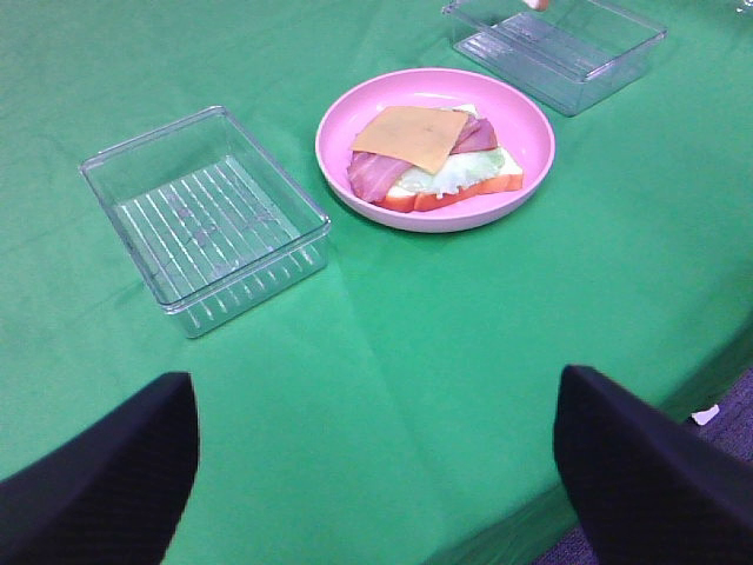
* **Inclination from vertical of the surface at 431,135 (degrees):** 87
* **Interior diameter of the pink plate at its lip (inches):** 7.5
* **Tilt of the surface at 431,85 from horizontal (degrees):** 51
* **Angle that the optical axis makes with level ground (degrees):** 52
